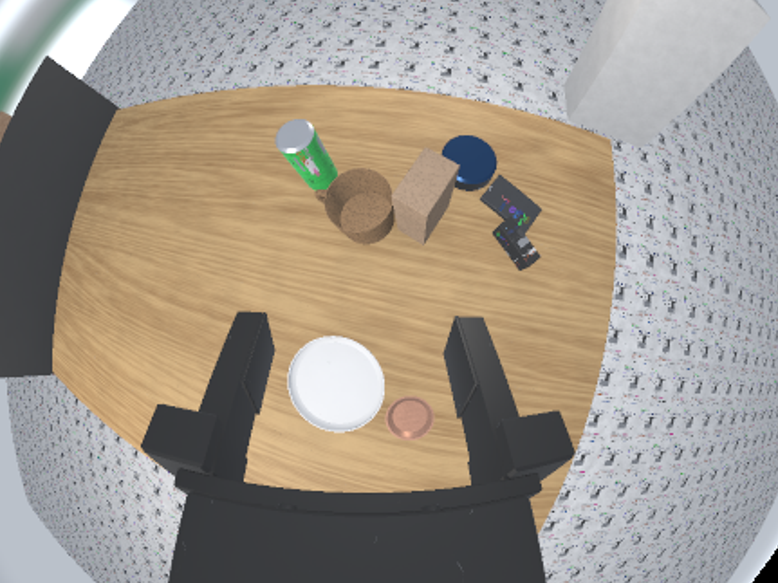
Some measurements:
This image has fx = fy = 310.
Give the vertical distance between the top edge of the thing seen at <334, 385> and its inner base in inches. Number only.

0.4

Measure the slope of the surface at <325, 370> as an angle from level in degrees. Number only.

0

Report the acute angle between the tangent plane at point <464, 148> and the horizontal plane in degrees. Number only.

0

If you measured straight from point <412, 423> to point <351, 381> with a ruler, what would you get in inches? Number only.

4.3

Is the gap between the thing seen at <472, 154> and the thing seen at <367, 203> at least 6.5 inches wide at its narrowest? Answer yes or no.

No.

